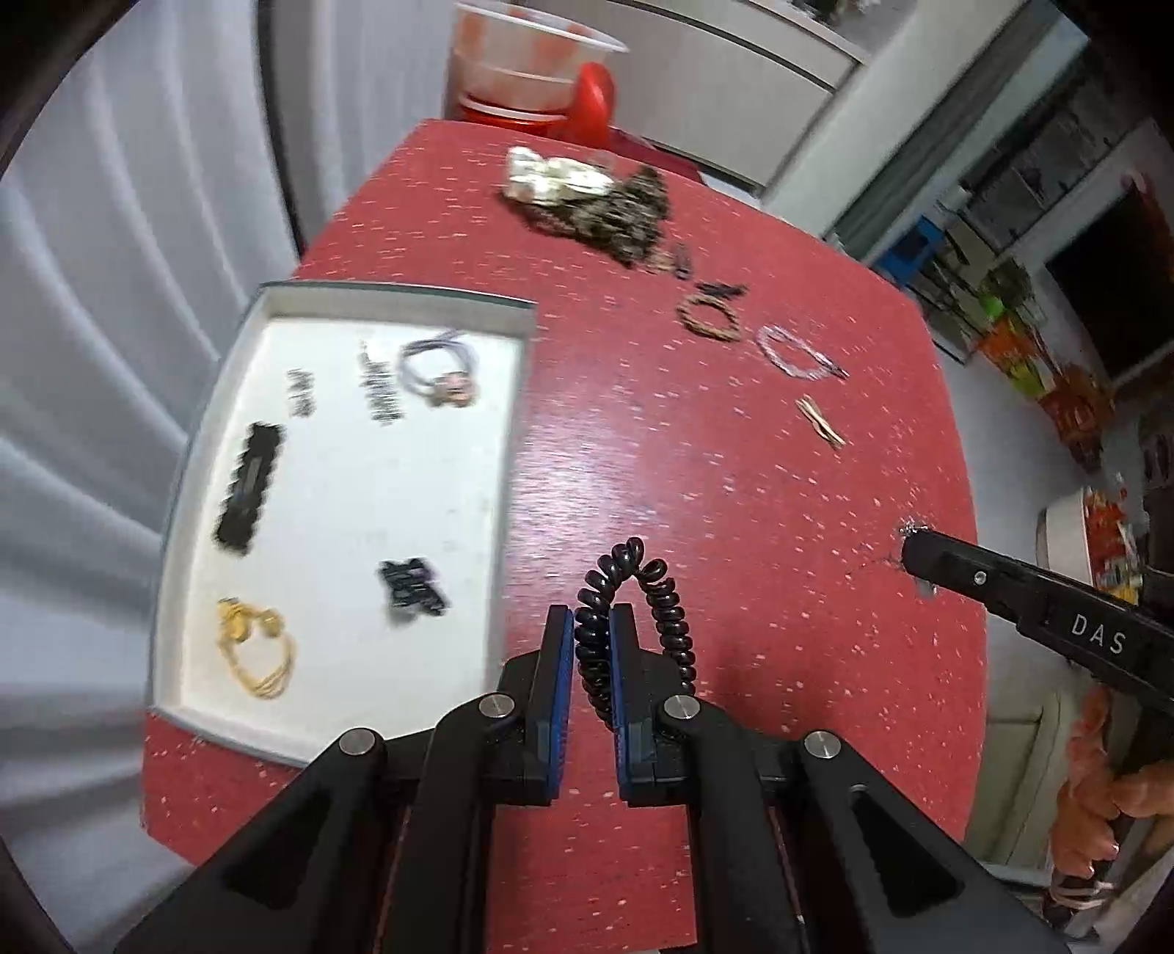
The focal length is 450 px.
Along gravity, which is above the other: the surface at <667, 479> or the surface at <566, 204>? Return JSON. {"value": "surface at <566, 204>"}
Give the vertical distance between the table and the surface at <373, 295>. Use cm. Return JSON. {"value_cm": 2.5}
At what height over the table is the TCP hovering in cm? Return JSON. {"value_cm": 13.0}
